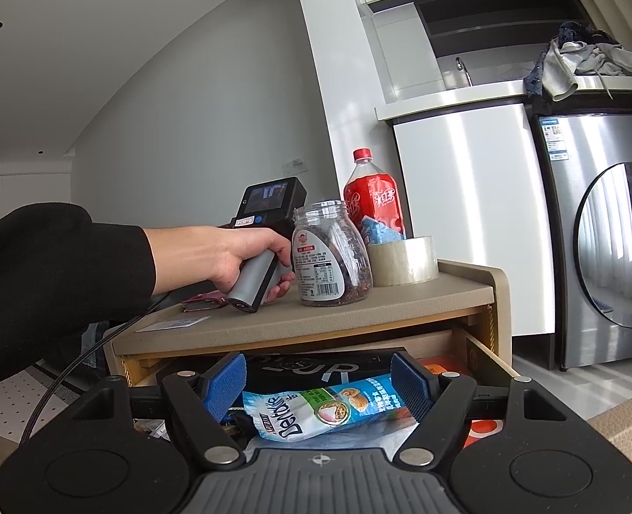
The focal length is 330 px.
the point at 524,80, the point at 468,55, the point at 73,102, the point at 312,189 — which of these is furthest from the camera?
the point at 73,102

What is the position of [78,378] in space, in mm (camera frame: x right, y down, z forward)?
(-1383, 669, 1445)

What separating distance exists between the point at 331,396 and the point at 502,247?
92.4 centimetres

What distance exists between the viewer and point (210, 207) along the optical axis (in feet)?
7.466

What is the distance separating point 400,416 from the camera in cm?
21.6

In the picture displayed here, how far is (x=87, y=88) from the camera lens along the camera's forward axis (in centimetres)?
240.9

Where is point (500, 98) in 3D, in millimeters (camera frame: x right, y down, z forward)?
(594, -528, 860)

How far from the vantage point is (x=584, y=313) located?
755 mm

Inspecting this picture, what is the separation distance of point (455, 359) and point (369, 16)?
5.371ft

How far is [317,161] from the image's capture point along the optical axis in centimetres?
186.1

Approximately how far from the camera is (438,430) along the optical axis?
0.062 meters

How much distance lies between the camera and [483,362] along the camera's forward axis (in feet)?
0.854

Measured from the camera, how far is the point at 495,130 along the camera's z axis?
0.885 m

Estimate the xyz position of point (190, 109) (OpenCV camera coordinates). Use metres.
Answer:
(-0.987, -1.176, 2.284)

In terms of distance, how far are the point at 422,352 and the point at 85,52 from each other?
3246 mm

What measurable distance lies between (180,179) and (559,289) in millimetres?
2512

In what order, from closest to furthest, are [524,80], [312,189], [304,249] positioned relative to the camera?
[304,249], [524,80], [312,189]

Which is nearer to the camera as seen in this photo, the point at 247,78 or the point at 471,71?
the point at 471,71

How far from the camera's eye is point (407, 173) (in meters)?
1.050

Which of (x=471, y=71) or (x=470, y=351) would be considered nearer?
(x=470, y=351)

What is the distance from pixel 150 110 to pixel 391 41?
7.279 ft

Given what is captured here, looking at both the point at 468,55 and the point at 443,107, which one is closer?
the point at 443,107

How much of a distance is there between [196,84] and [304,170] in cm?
126.5
